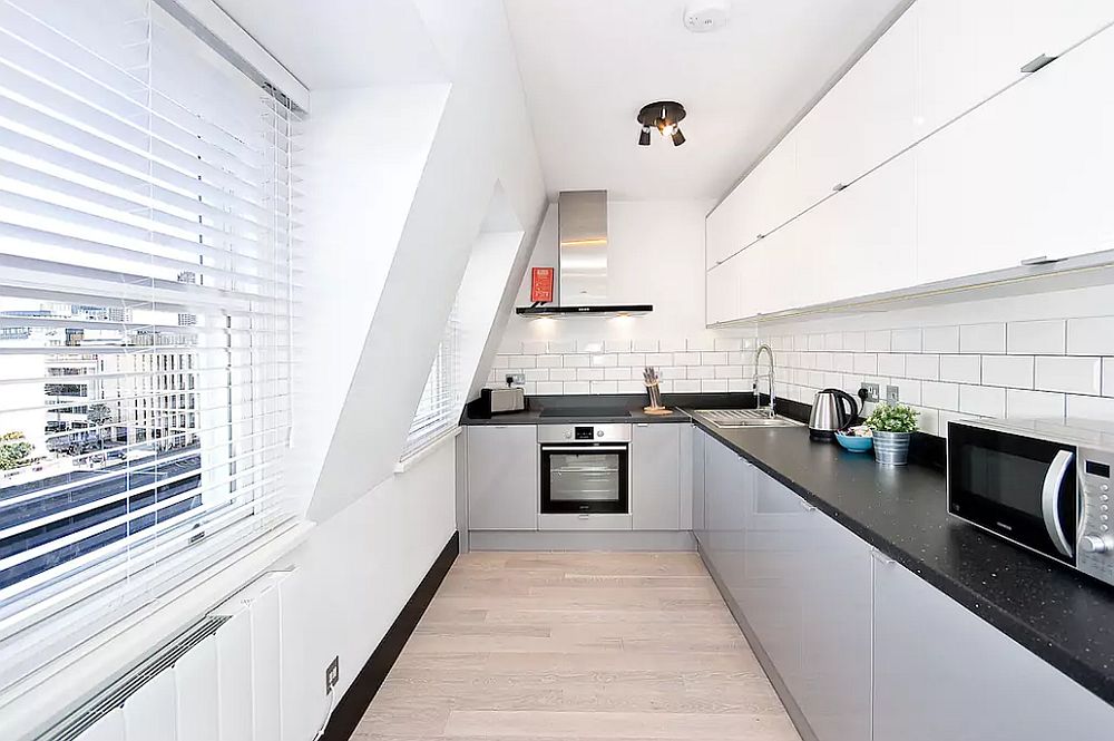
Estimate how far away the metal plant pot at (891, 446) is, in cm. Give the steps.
Opposite edges: (872, 444), (910, 444)
Real span ≈ 13.7 cm
Span in the image = 910 - 872 = 38 px
Focal length ≈ 640 px
Distance = focal length · real span / span in the image = 640 · 13.7 / 38 = 230.7 cm
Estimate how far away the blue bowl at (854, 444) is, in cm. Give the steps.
Opposite edges: (836, 440), (873, 445)
Real span ≈ 15.0 cm
Span in the image = √((873 - 836)² + (445 - 440)²) = 37 px
Distance = focal length · real span / span in the image = 640 · 15.0 / 37 = 259.5 cm
